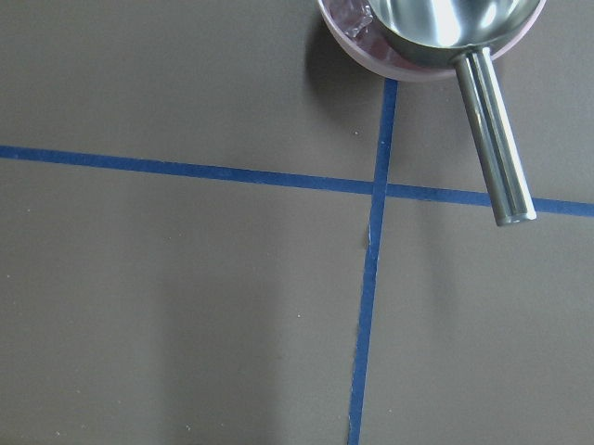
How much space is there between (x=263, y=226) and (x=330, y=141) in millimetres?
84

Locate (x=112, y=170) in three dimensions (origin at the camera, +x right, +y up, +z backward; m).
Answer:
(-0.146, 0.040, -0.338)

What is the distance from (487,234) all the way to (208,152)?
0.736 ft

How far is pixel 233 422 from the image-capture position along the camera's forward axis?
0.335 metres

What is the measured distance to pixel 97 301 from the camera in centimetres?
33.9

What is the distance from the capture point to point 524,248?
0.327 m

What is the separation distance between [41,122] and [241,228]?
180 mm

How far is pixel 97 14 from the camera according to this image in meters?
0.338

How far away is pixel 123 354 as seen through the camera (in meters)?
0.338

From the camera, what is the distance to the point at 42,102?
0.339 metres

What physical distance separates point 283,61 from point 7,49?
8.69 inches

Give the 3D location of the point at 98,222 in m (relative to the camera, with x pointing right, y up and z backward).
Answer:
(-0.157, -0.001, -0.339)

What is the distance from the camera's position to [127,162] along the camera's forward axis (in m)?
0.337

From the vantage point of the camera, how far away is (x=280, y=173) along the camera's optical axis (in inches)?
13.09

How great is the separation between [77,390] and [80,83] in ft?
0.798

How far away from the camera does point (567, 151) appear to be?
1.070ft

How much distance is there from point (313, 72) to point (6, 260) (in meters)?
0.285

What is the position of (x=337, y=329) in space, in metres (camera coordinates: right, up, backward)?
(0.030, -0.084, -0.332)
